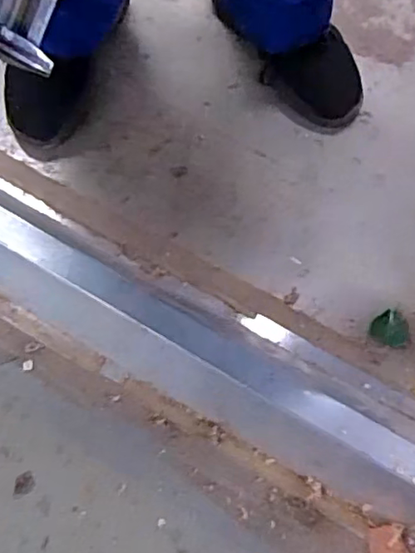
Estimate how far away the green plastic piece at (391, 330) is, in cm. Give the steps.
Endpoints: (367, 330), (410, 330)
Real span: about 4.1 cm
Span in pixels = 410 - 367 = 43 px
Focal length: about 560 px
Distance = focal length * real span / span in pixels = 560 * 4.1 / 43 = 53.4 cm
